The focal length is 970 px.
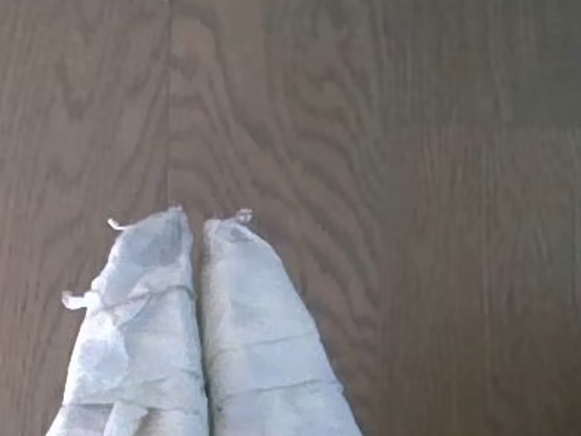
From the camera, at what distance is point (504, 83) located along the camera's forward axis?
0.612 metres

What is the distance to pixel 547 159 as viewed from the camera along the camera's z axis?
2.027 ft

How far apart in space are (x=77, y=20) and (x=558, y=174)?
0.986 ft

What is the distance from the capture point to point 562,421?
24.59 inches

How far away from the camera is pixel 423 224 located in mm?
607

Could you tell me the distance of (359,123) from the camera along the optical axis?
0.599m

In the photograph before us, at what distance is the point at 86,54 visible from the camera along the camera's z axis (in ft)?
1.876

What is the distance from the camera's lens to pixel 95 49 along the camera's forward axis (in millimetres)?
572

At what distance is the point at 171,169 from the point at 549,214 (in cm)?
22.8

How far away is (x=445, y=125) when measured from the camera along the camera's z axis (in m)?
0.608

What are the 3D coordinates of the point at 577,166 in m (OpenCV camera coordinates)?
(0.165, -0.029, 0.621)

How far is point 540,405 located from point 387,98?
209 mm

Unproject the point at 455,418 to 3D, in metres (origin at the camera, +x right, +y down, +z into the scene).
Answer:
(0.098, 0.124, 0.614)

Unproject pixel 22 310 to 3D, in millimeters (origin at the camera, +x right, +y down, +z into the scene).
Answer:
(-163, 56, 569)

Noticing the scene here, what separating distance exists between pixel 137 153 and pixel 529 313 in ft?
0.842

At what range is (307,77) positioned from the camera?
0.594 meters
